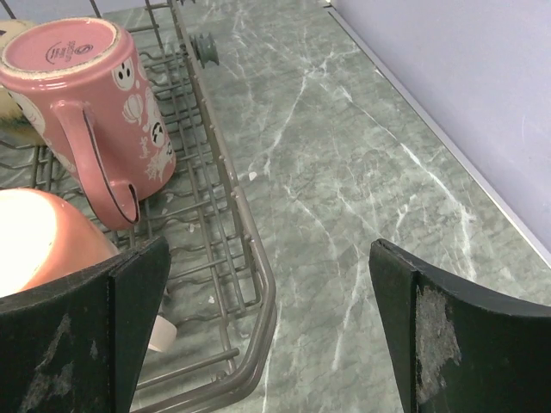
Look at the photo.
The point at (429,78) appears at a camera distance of 39.9 cm.
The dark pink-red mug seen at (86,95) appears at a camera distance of 20.6 cm.
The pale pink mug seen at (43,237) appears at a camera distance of 16.2 cm.
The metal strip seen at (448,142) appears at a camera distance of 35.6 cm.
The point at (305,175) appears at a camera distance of 32.1 cm.
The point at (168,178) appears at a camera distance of 29.8 cm.
